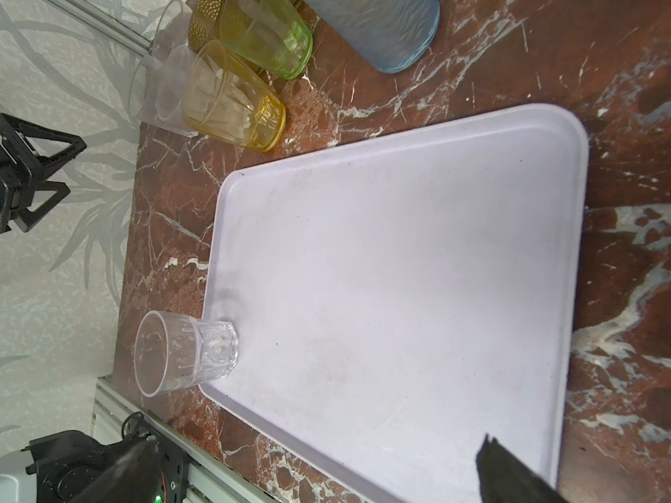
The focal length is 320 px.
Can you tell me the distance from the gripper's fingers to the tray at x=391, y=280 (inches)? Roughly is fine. 7 in from the fingertips.
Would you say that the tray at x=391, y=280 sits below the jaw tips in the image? No.
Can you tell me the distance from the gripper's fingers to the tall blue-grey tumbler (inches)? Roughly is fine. 11 in from the fingertips.
